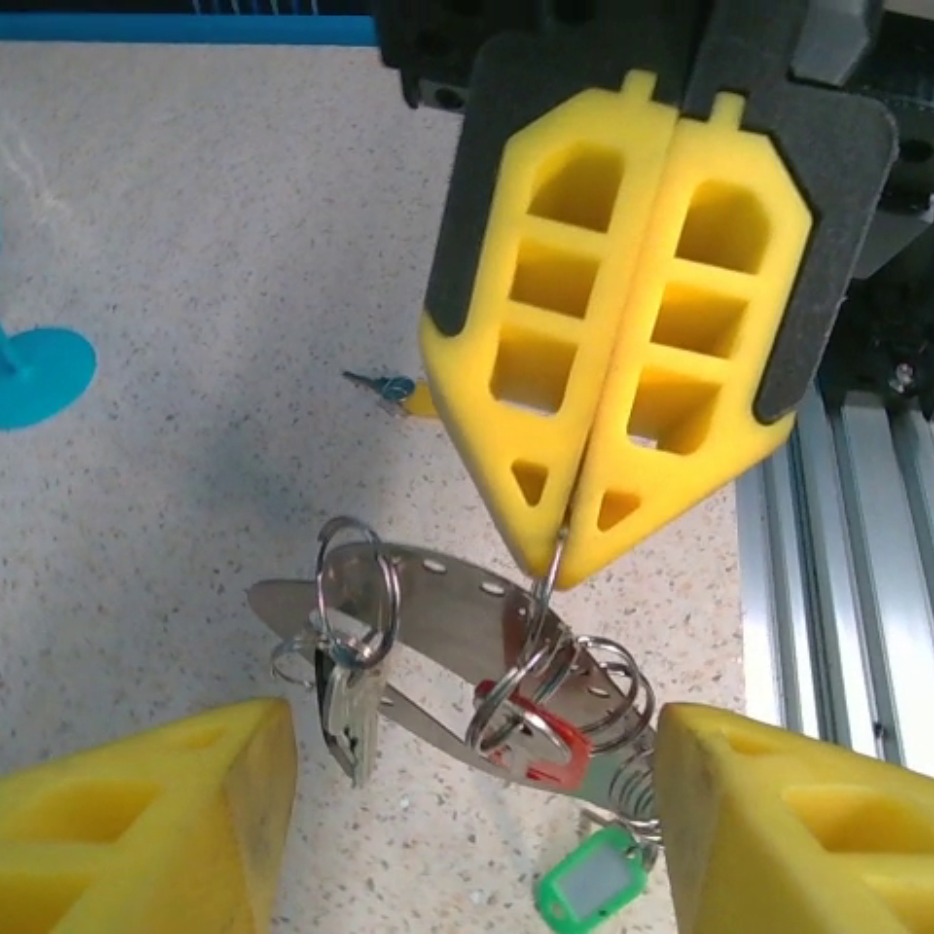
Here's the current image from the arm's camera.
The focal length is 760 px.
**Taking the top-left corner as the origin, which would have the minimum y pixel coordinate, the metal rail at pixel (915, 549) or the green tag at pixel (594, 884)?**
The metal rail

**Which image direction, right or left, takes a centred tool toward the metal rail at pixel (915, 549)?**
Right

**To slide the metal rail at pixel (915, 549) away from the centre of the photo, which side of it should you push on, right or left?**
Left

